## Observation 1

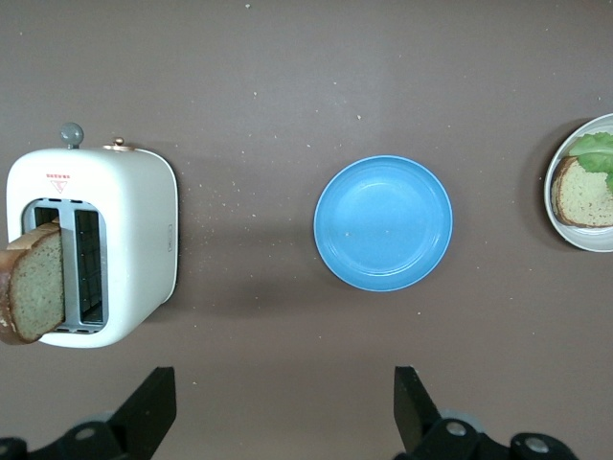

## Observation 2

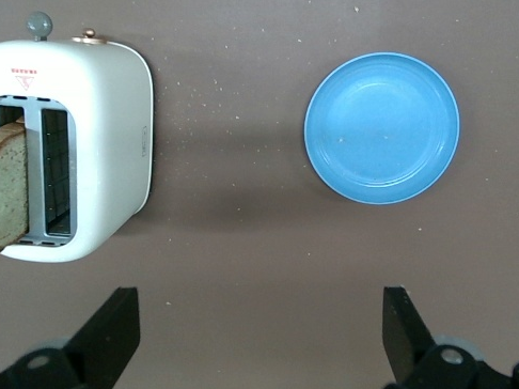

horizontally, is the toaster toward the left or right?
Left.
